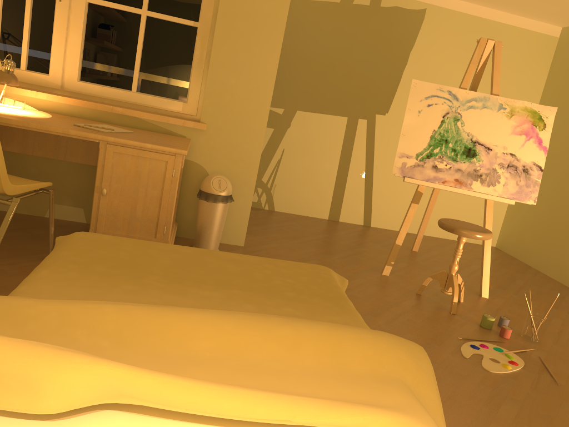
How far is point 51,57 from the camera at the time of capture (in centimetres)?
329

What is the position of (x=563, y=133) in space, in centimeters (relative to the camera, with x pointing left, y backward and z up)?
(-273, -483, 79)

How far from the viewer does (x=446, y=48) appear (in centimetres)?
496

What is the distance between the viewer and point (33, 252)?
109 inches

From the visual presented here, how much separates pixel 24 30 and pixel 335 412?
3.27 metres

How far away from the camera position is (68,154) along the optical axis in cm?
327

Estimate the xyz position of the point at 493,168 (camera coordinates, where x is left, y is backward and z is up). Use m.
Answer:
(-1.52, -3.57, 0.33)

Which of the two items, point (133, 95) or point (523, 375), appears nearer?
point (523, 375)

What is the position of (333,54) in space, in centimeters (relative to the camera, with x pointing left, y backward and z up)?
(-48, -481, 155)

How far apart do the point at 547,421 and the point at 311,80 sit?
11.8 feet

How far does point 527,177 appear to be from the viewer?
3.56m

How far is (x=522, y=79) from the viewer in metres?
5.16

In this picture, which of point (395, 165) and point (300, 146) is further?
point (300, 146)

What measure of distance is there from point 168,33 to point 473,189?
242 centimetres

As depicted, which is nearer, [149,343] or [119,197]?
[149,343]

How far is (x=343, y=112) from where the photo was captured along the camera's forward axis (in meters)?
4.96

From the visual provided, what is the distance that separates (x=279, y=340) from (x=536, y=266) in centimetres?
437

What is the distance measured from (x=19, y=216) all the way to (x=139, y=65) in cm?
131

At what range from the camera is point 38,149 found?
3233 millimetres

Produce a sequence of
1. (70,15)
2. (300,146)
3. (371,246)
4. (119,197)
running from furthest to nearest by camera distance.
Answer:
(300,146) > (371,246) > (70,15) > (119,197)

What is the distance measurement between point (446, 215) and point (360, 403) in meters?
4.57

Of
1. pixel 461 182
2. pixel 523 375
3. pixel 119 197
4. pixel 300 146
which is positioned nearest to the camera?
pixel 523 375

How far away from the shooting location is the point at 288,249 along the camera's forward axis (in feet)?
12.6
